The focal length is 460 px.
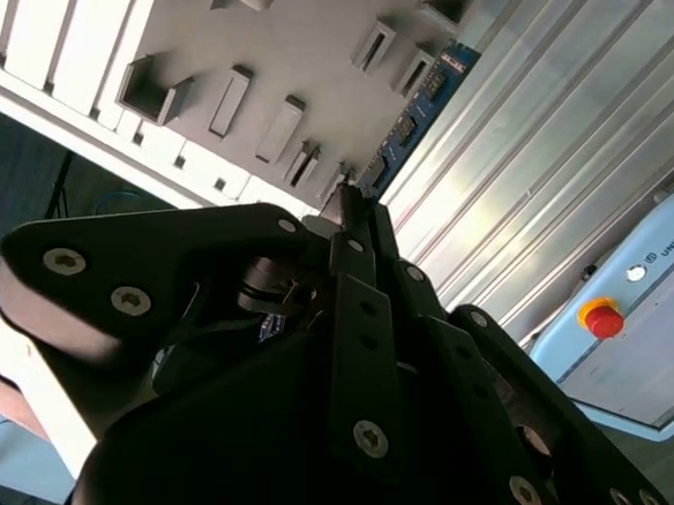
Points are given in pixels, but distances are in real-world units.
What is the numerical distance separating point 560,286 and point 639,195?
10.8 cm

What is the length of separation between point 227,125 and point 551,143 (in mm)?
269

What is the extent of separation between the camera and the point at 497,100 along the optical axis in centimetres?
36.9

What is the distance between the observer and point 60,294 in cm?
6.9

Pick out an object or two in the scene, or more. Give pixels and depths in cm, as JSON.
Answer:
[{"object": "tray", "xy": [304, 59], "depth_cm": 34.9}, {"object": "red button", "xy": [603, 317], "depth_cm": 40.7}]

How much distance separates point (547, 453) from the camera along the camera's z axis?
0.332 ft

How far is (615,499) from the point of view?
0.278 ft

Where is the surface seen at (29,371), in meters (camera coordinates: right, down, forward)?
(-0.051, 0.020, 0.074)

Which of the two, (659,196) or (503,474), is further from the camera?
(659,196)

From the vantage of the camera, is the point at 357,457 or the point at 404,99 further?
the point at 404,99

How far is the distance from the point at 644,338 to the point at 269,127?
1.355 ft

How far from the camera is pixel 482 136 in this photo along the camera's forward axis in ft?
1.260

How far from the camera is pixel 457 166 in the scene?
397mm

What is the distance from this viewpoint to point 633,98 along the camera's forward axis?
366 mm

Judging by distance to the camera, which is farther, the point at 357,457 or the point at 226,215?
the point at 226,215

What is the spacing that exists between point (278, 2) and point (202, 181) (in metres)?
0.162

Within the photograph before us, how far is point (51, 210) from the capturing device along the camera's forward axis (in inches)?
45.17

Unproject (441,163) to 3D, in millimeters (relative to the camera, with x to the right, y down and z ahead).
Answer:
(90, -77, 396)
